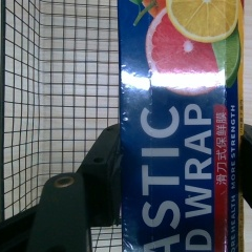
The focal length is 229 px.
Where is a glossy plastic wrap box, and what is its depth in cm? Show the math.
Location: (180, 157)
Endpoints: (120, 126), (243, 126)
Size in pixels = 243 - 120 = 123 px
Real size ~ 4.0 cm
Distance = focal length * real size / size in pixels = 229 * 4.0 / 123 = 7.4 cm
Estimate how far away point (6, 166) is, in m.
0.252
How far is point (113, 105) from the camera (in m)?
0.267
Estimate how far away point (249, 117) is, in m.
0.289
